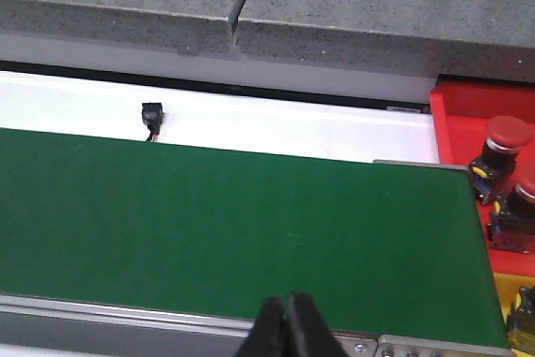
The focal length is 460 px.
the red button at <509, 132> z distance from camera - 39 centimeters
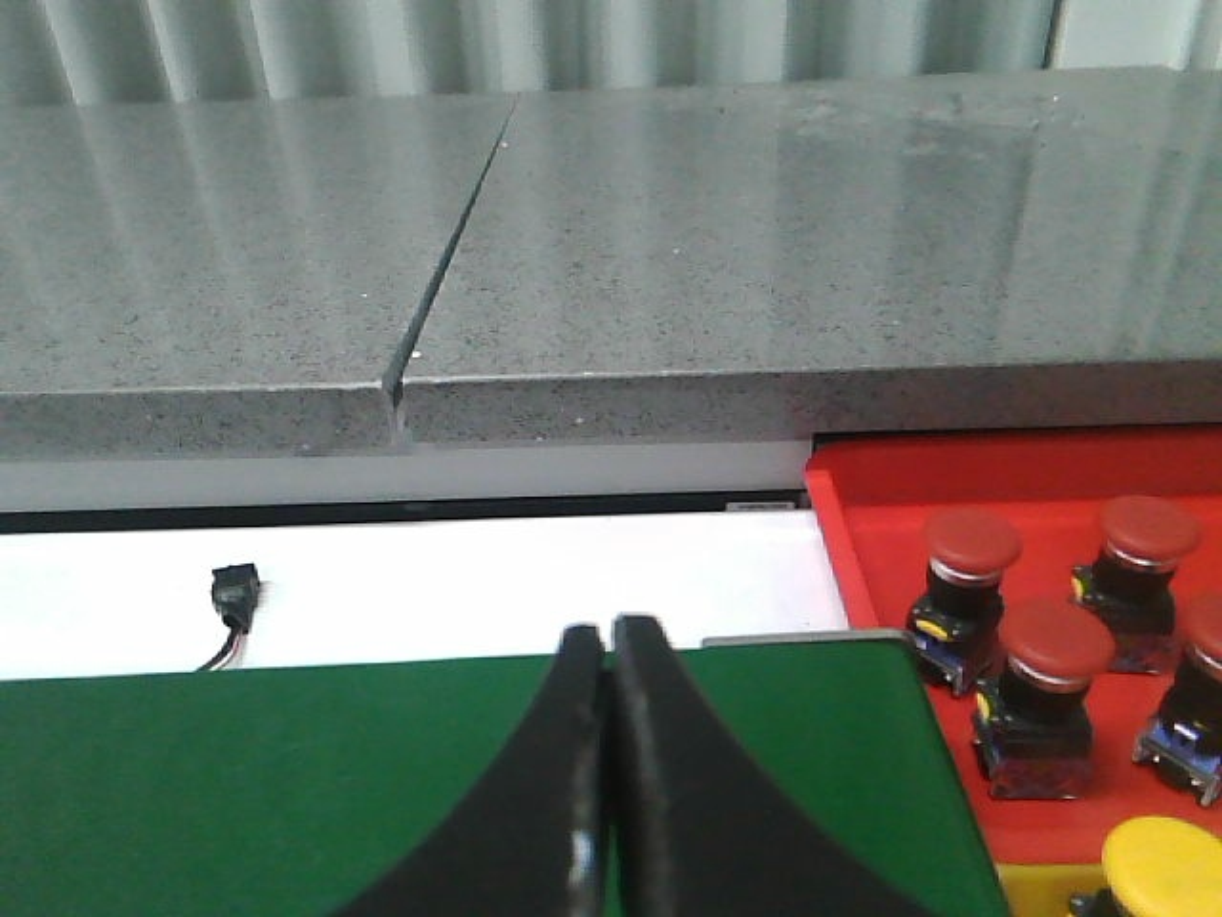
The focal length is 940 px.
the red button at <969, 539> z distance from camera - 38 centimeters
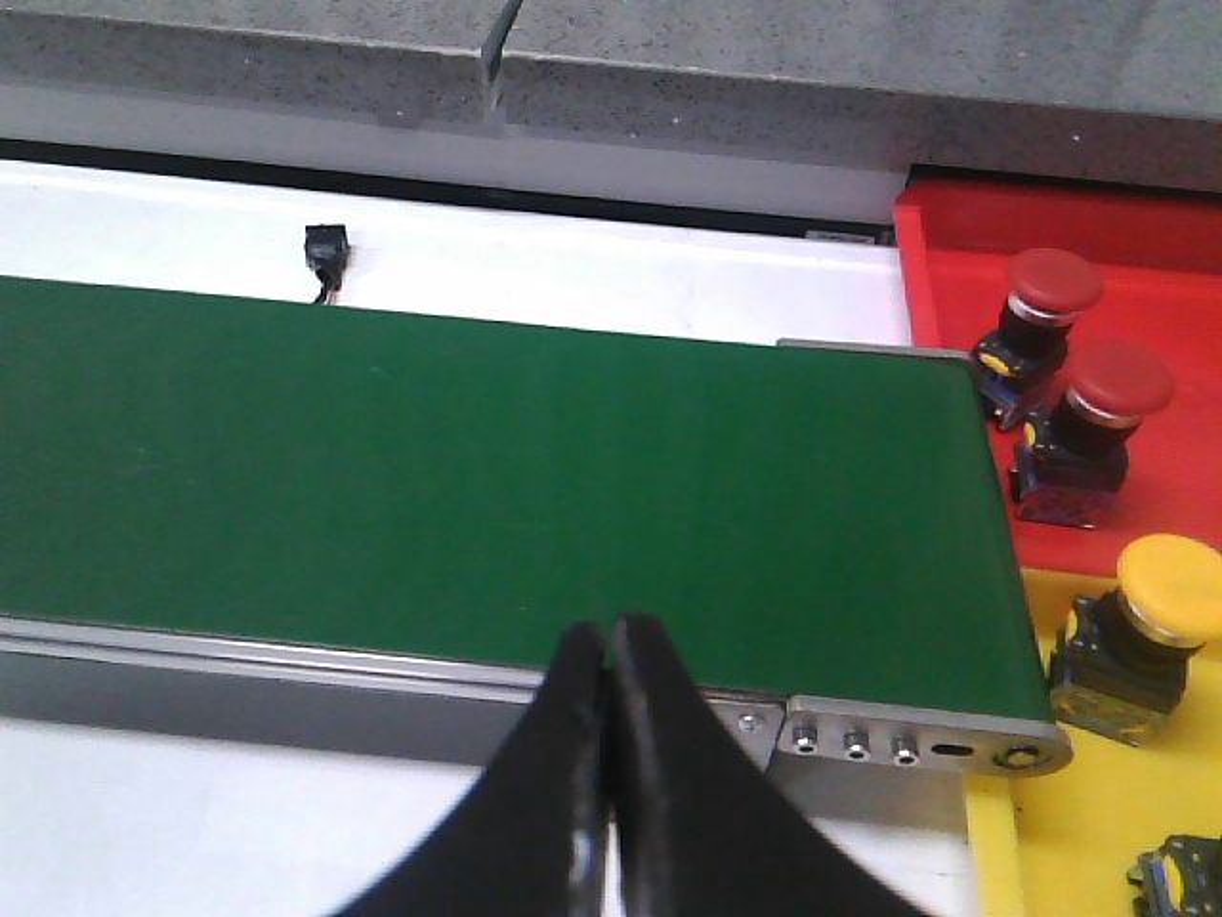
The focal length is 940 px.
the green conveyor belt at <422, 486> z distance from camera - 32 centimeters
